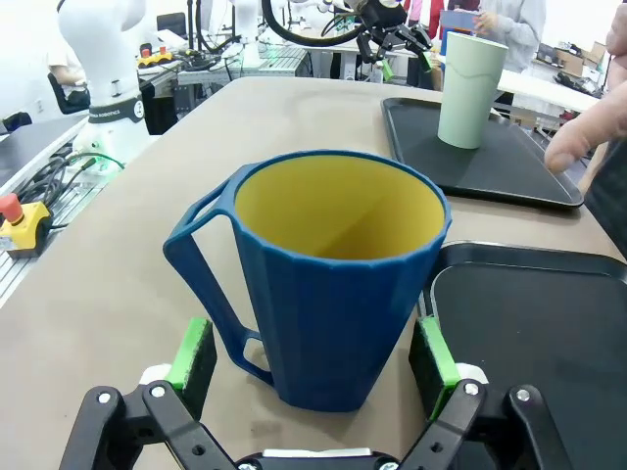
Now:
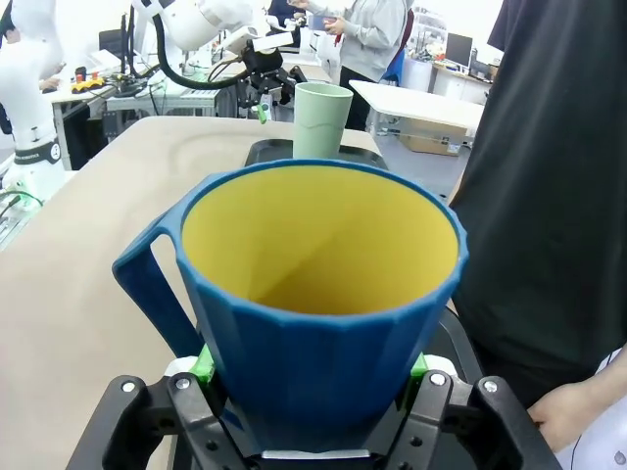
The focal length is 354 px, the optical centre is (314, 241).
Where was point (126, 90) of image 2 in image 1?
[198, 64]
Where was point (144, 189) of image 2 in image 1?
[269, 140]
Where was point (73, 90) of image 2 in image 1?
[140, 65]
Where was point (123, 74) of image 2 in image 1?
[192, 50]
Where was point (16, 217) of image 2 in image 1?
[90, 183]
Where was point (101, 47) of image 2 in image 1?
[160, 29]
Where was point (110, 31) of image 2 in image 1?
[168, 15]
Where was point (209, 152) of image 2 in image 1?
[331, 107]
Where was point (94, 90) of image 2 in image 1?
[163, 64]
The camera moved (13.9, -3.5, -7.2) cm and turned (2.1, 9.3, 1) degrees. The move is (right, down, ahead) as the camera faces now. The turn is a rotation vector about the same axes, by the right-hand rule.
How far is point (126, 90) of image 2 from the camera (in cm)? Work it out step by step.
Same point in image 1: (198, 64)
Lens distortion: too large to triangulate
Depth ≈ 163.0 cm
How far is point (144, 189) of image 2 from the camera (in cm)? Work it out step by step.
Same point in image 1: (269, 140)
Lens distortion: too large to triangulate
Depth ≈ 53.3 cm
